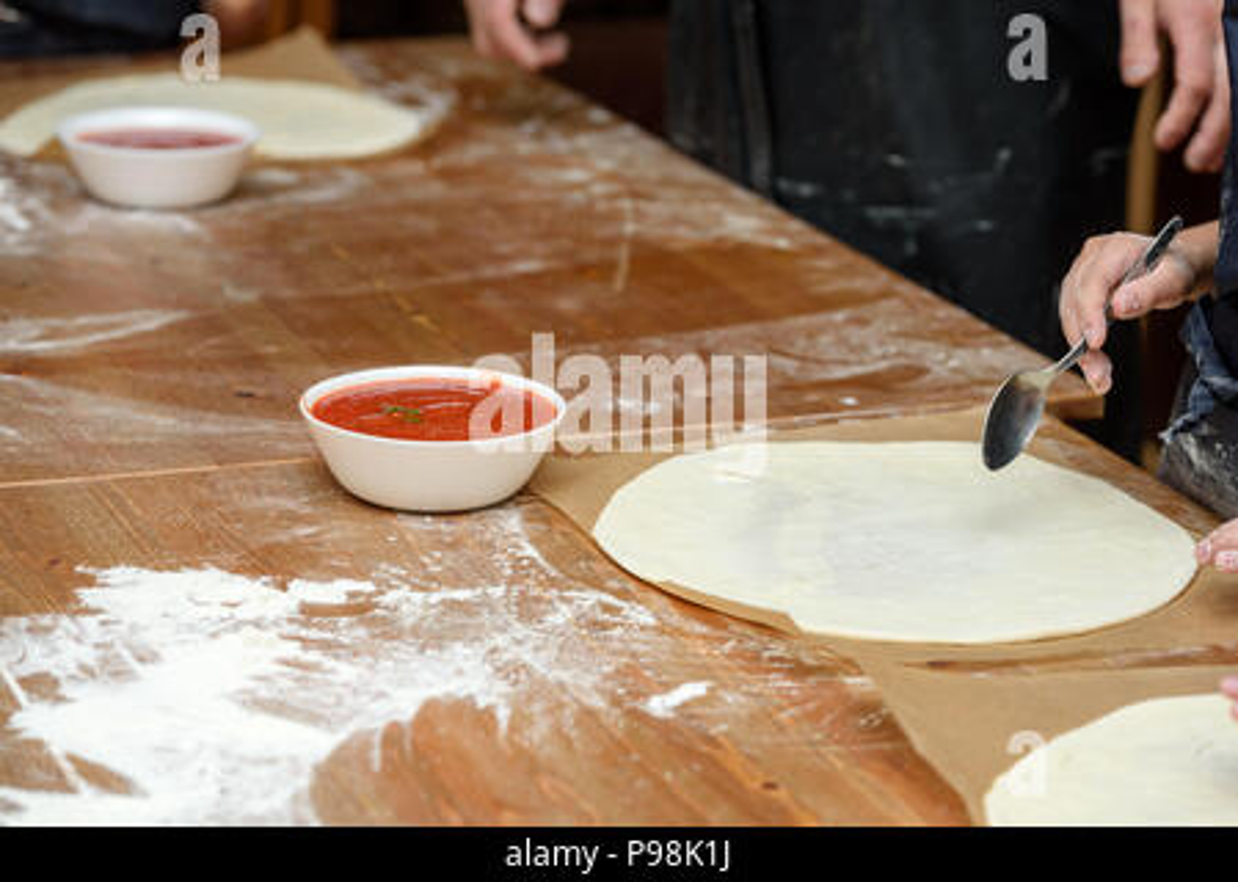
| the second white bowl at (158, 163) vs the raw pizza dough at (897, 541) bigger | The raw pizza dough |
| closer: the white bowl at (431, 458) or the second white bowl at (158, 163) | The white bowl |
